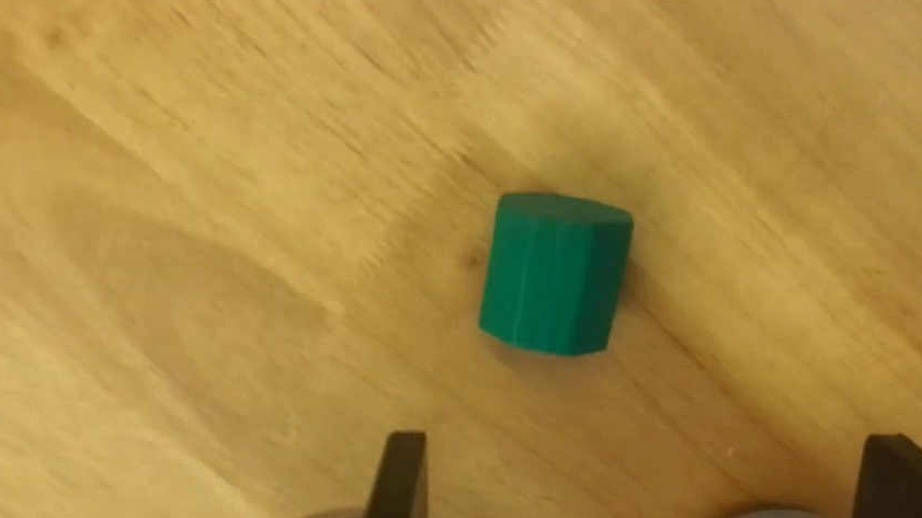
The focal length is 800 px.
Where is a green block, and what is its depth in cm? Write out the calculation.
Location: (560, 243)
Edge pixels: (489, 264), (621, 284)
Size in pixels = √((621 - 489)² + (284 - 264)²) = 134 px
True size ≈ 3.7 cm
Distance = focal length × true size / size in pixels = 800 × 3.7 / 134 = 22.1 cm
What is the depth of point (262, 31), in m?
0.24
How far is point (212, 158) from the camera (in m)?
0.25
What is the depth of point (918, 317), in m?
0.24
